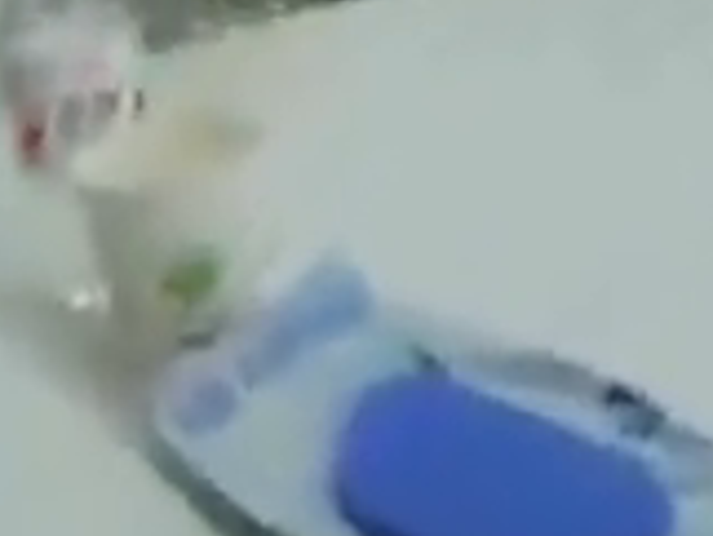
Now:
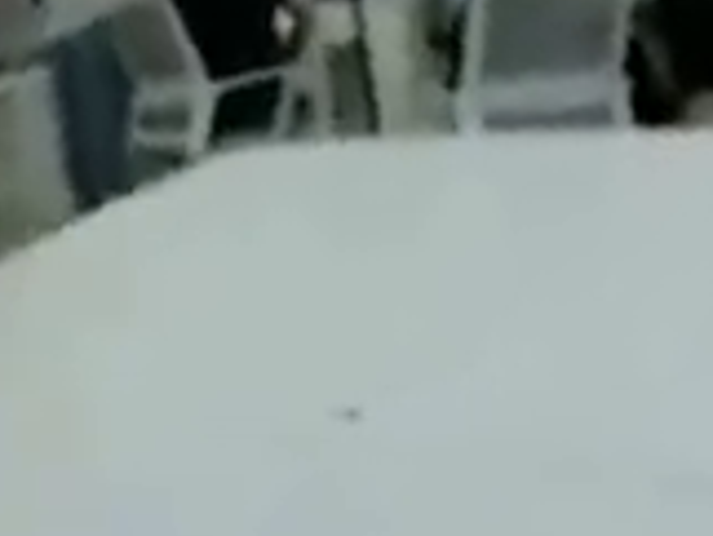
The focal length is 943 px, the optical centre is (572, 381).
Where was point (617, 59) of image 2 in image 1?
out of view
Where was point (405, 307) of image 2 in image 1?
out of view
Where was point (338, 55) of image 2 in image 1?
out of view
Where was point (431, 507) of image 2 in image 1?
out of view
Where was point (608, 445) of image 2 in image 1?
out of view
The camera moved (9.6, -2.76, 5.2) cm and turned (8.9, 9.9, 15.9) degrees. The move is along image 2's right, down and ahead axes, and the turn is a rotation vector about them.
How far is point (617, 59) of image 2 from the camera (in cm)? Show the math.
Same point in image 1: out of view, so can't triangulate
Estimated depth ~ 237.5 cm
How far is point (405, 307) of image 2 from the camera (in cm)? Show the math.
Same point in image 1: out of view, so can't triangulate
Estimated depth ~ 52.6 cm
